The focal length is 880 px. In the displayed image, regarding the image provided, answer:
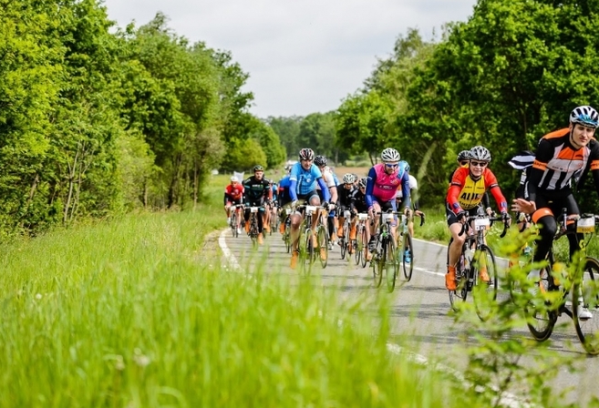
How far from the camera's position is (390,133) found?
212ft

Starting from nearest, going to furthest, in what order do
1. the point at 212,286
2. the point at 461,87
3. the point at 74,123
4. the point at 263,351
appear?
the point at 263,351 → the point at 212,286 → the point at 74,123 → the point at 461,87

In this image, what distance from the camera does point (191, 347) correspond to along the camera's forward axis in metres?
4.11

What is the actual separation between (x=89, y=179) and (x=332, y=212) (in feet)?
61.0

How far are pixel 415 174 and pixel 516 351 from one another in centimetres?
4712

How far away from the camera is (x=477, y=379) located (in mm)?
4351

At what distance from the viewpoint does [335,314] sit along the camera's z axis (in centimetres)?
445

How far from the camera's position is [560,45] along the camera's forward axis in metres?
38.3

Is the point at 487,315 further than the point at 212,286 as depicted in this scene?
No

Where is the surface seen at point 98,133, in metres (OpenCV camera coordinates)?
(-7.14, -2.50, 31.23)

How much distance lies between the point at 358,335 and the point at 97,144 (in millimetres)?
28623

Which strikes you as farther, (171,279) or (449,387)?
(171,279)

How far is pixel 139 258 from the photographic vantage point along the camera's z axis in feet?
28.6

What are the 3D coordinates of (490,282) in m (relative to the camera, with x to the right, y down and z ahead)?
(1.97, 0.81, 9.08)

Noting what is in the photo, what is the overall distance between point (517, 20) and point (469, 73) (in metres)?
3.63

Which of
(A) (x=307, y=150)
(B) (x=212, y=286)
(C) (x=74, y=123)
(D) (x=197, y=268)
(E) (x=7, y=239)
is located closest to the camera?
(B) (x=212, y=286)

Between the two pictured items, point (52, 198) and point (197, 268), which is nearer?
point (197, 268)

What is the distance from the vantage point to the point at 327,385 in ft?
11.3

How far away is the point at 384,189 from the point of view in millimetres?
12966

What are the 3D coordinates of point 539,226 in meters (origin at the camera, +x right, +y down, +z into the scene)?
(1.61, 0.15, 5.90)

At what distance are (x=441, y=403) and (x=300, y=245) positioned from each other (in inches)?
65.7

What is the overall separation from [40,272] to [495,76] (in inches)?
1318

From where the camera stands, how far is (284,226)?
1949cm
